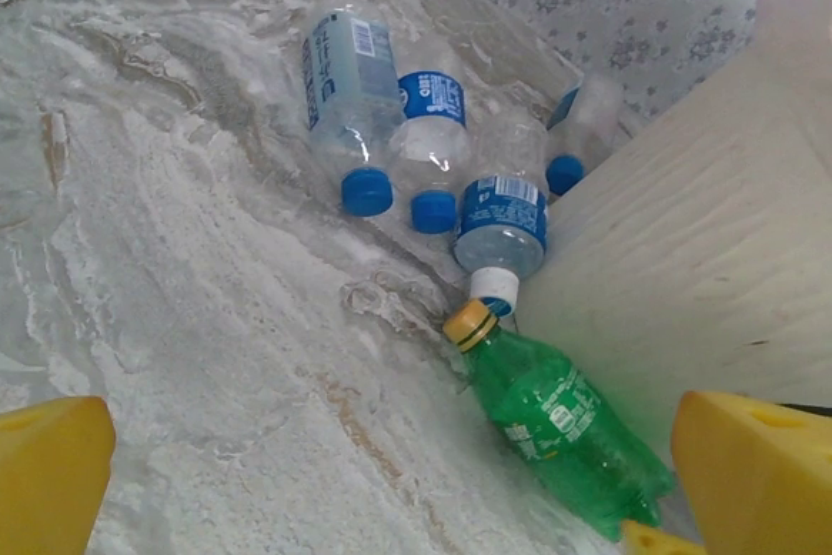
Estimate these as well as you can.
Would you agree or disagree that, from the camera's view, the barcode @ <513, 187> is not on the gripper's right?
Disagree

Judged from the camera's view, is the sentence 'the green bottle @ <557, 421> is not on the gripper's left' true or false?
True

